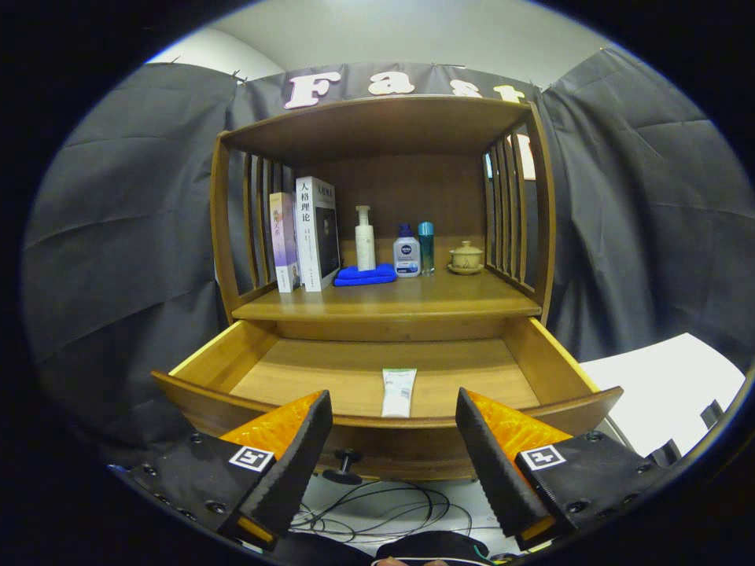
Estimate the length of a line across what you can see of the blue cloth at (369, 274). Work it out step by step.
Physical span ≈ 12.5 cm
Endpoints: (337, 277), (395, 272)
Span in pixels = √((395 - 337)² + (277 - 272)²) = 58 px
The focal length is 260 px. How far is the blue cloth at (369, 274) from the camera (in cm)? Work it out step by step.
Distance = focal length × physical span / span in pixels = 260 × 12.5 / 58 = 56.0 cm
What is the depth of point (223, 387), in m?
0.320
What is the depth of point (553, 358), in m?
0.273
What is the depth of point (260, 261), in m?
0.519
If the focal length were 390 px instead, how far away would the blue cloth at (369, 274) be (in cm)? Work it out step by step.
Distance = focal length × physical span / span in pixels = 390 × 12.5 / 58 = 84.1 cm
